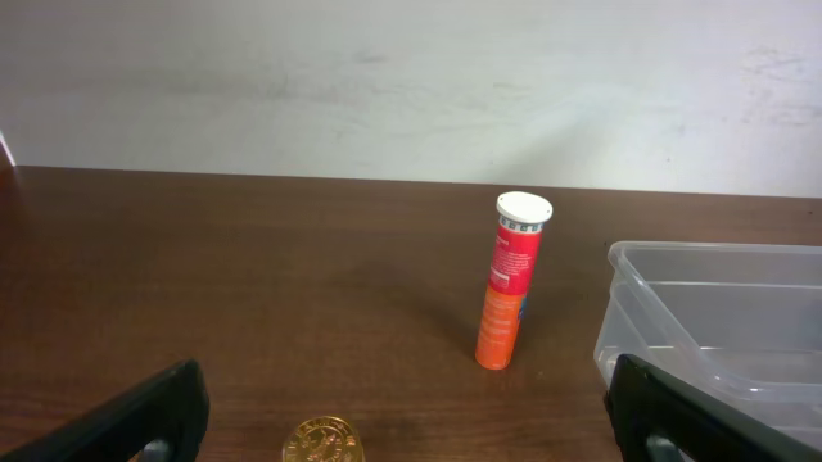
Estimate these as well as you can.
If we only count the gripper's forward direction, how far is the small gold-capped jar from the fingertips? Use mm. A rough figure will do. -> 103
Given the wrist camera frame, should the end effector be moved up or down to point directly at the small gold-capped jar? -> down
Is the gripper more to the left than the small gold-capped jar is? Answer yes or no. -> No.
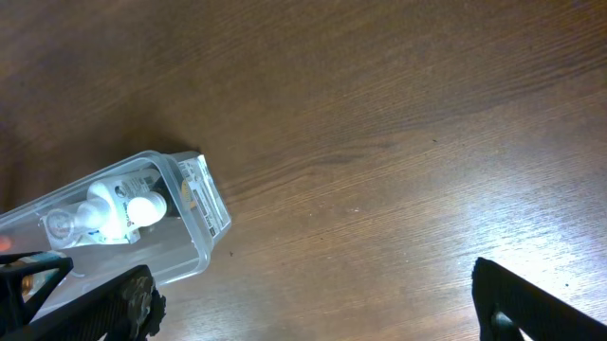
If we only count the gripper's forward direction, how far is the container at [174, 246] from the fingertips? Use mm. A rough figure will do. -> 270
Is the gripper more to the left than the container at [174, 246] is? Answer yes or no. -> No.
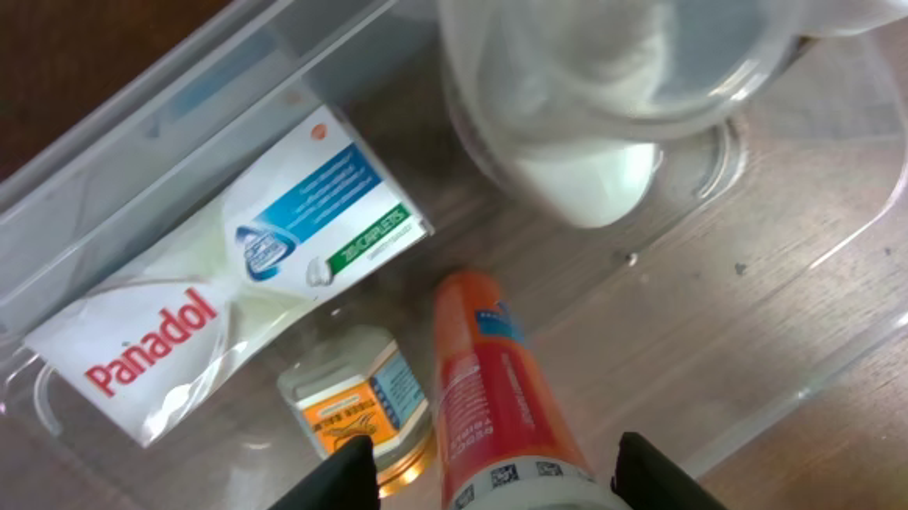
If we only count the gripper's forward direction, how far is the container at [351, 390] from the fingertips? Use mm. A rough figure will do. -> 61
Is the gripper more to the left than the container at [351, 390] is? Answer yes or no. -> No.
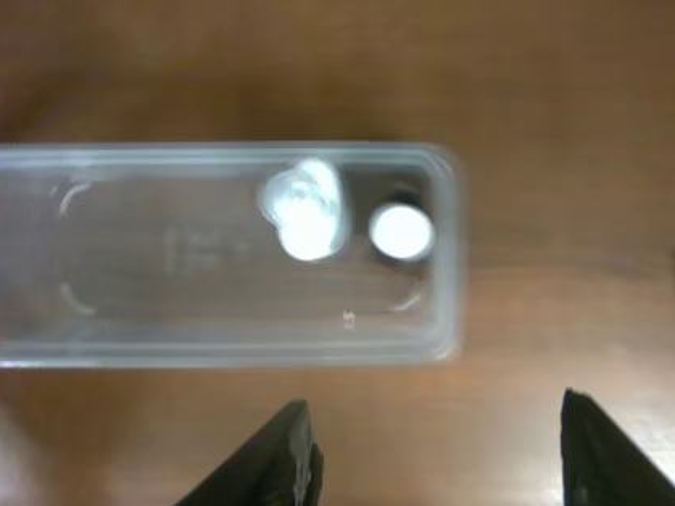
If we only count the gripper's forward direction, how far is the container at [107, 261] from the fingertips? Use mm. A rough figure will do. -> 292
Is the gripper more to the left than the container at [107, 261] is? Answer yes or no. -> No.
